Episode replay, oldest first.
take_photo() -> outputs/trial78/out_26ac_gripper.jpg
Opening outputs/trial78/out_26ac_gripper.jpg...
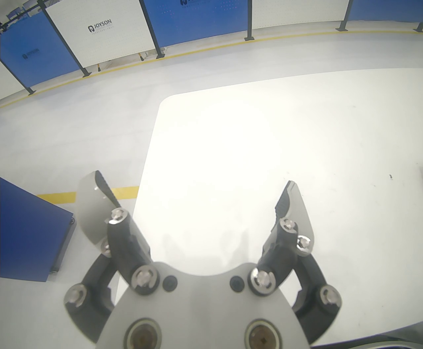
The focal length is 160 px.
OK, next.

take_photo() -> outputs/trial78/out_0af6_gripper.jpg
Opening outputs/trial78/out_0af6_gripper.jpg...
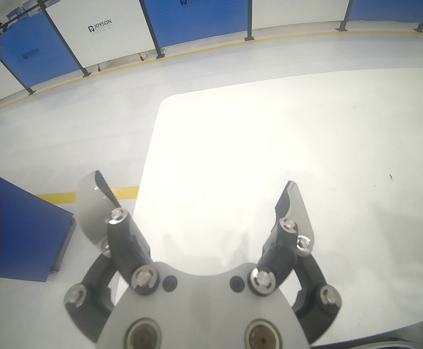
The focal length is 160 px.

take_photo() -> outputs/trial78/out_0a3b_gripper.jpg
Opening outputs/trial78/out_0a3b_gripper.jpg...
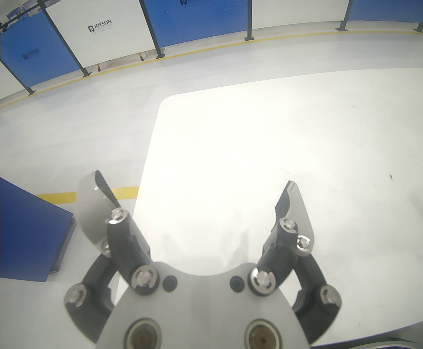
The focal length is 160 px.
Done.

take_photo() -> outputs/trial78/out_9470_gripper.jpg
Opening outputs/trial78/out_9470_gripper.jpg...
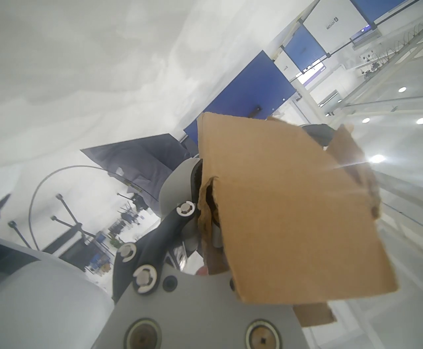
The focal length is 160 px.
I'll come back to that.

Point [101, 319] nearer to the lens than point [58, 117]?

No

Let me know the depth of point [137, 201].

~17.2 ft

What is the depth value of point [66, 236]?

~5.4 ft

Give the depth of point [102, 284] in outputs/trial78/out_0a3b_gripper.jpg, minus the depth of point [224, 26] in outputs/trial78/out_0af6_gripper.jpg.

-7.6 ft

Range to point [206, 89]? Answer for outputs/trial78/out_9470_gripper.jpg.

~1.2 ft

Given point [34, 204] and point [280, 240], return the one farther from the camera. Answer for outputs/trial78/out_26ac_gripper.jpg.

Point [34, 204]

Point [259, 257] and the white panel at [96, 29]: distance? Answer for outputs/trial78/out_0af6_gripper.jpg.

~12.3 ft

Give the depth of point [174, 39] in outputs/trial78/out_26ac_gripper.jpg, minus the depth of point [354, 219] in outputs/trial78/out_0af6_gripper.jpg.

7.6 ft

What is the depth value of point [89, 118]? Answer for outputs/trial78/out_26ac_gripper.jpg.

~6.4 ft

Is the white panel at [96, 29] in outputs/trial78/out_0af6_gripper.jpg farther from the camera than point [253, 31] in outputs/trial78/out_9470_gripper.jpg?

Yes

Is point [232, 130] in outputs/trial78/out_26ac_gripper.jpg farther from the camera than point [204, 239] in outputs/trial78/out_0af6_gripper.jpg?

Yes

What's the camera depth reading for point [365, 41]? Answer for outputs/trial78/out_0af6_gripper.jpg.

~6.4 ft

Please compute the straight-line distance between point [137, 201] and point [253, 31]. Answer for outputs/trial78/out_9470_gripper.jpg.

~18.4 ft

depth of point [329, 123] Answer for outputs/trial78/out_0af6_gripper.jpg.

~1.2 ft

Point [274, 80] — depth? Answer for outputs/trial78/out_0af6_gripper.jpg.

~1.6 ft

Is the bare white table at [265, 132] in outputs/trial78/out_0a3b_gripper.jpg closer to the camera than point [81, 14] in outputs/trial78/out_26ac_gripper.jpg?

Yes

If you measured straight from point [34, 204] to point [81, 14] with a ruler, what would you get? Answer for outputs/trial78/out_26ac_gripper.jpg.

~10.1 ft

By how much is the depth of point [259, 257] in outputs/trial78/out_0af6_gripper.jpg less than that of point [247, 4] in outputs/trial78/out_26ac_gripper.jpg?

6.2 ft

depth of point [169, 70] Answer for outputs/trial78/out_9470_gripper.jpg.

~0.6 ft

